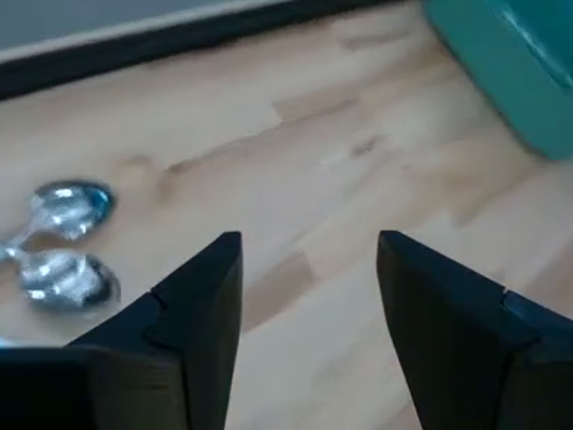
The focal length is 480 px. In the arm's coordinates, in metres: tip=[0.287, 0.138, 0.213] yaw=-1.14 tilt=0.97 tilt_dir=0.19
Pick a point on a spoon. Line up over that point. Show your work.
Spoon: at (67, 282)
Spot straight below the gripper: (162, 392)
Error right in the picture ≈ -0.064 m
Error up in the picture ≈ 0.049 m
Picture right, in the arm's axes = (cos(yaw), sin(yaw)) = (cos(-1.14), sin(-1.14)) = (0.418, -0.909)
Picture up, in the arm's axes = (-sin(yaw), cos(yaw)) = (0.909, 0.418)
Move = error right × picture right + error up × picture up = -0.064 × (0.418, -0.909) + 0.049 × (0.909, 0.418) = (0.018, 0.079) m
Goal = tip + move = (0.287, 0.138) + (0.018, 0.079) = (0.305, 0.217) m
Distance to move = √(0.018² + 0.079²) = 0.081 m
Lined up before moving (within 0.02 m)? 0.081 ≥ 0.02, so no
